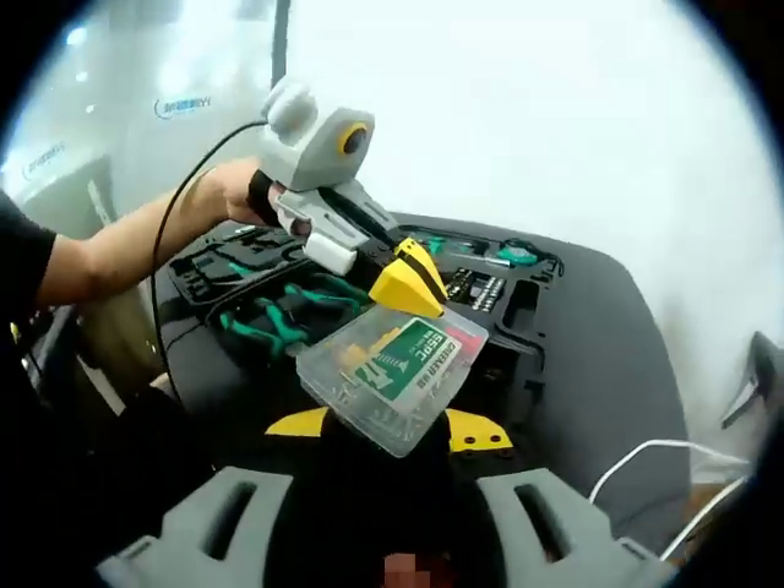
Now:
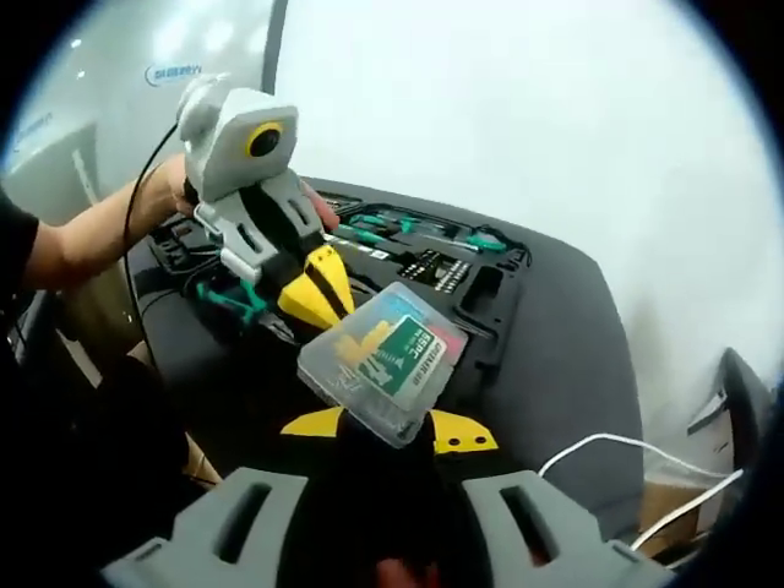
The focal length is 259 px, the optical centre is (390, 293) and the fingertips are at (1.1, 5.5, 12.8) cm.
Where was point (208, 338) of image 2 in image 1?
[233, 369]
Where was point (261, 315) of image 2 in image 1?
[290, 345]
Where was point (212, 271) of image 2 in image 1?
[236, 301]
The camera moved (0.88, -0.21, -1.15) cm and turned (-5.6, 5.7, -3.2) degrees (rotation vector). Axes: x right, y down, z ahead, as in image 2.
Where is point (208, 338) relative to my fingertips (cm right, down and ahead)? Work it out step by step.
In image 1: (233, 369)
Lens distortion: too large to triangulate
Depth ~ 16.5 cm
Right of the camera ~ -14.3 cm
Down from the camera ~ 3.6 cm
Offset = (right, down, depth) - fingertips = (-14.3, 3.6, 16.5) - (1.1, 5.5, 12.8) = (-15.4, -1.9, 3.7) cm
Between the fingers? no
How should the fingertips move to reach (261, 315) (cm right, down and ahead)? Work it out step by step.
In image 1: (290, 345)
Lens distortion: small
With the camera's turn undone = (290, 345) rotated by (5.6, -5.7, 3.2) degrees = (259, 314)
Parallax in x = 259 - 261 = -2 px, too small to triangulate
Depth ~ 18.9 cm
Right of the camera ~ -10.4 cm
Down from the camera ~ 1.8 cm
Offset = (right, down, depth) - fingertips = (-10.4, 1.8, 18.9) - (1.1, 5.5, 12.8) = (-11.5, -3.7, 6.1) cm
Between the fingers? no
